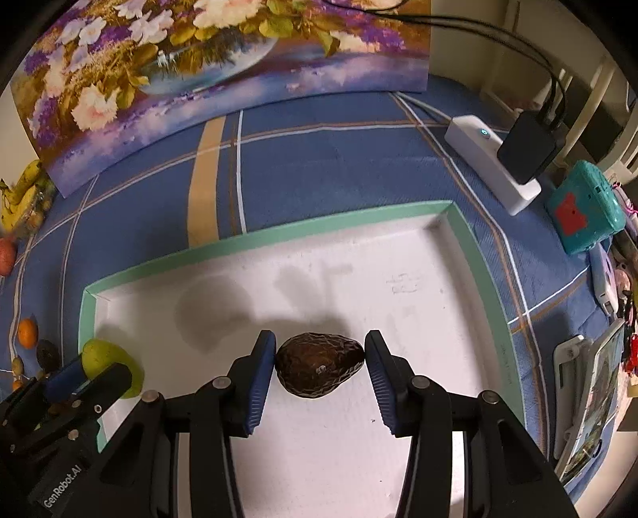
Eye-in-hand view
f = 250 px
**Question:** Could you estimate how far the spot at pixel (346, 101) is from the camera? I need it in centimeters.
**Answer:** 23.9 cm.

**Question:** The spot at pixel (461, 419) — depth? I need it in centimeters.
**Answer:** 6.1 cm.

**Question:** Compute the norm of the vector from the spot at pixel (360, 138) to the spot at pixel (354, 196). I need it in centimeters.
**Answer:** 7.8 cm.

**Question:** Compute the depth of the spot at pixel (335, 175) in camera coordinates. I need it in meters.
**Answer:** 0.187 m.

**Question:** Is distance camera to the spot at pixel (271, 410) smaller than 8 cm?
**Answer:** No.

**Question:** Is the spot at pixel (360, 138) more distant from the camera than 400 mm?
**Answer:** No.

